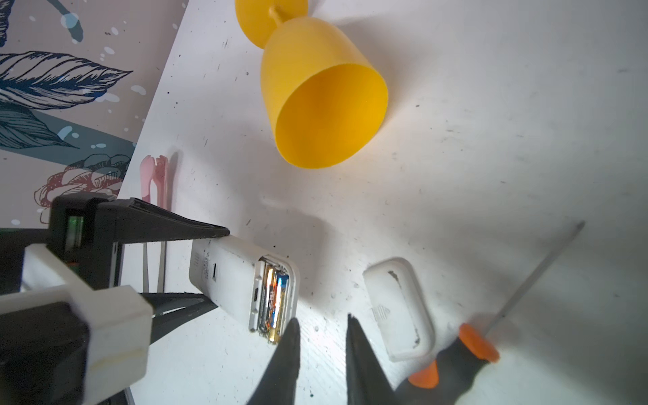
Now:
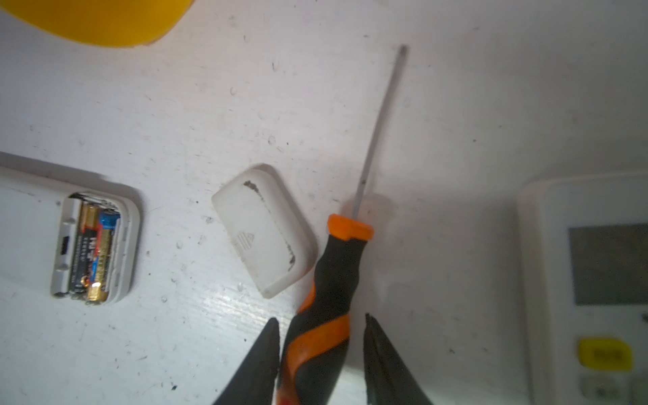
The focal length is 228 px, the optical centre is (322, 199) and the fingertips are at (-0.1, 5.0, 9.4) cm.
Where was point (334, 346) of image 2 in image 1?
out of view
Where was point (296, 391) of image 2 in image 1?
out of view
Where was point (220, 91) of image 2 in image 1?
[378, 200]
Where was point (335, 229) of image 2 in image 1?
[465, 339]
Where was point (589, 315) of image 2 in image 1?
out of view
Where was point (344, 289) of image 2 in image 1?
[455, 389]
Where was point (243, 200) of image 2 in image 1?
[385, 283]
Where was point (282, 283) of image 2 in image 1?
[406, 355]
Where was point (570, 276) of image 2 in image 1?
out of view
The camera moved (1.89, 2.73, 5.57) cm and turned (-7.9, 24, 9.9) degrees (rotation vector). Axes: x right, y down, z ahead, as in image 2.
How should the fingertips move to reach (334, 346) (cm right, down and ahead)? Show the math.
Same point in image 1: out of view, so can't triangulate
Depth ≈ 8.4 cm
Right of the camera ≈ 0.4 cm
Down from the camera ≈ 5.1 cm
From the fingertips = (right, down, depth) - fingertips = (0.4, 5.1, 8.4) - (-0.1, 5.0, 9.4) = (0.5, 0.1, -1.0) cm
Between the fingers? yes
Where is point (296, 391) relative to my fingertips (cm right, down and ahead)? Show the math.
Same point in image 1: out of view, so can't triangulate
Depth ≈ 7.7 cm
Right of the camera ≈ -0.9 cm
Down from the camera ≈ 6.1 cm
From the fingertips = (right, down, depth) - fingertips = (-0.9, 6.1, 7.7) - (-0.1, 5.0, 9.4) = (-0.8, 1.1, -1.7) cm
Between the fingers? yes
